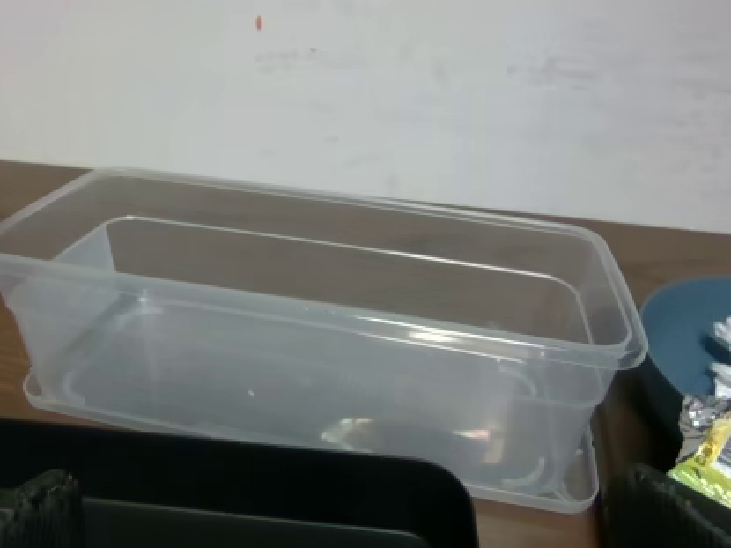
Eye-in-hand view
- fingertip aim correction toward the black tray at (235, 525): left 5.0 cm; down 14.5 cm
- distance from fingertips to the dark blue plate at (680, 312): 38.0 cm
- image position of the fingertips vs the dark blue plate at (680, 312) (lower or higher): lower
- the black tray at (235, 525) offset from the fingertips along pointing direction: 12.4 cm
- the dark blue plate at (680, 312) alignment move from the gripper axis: right 23.4 cm; down 11.2 cm
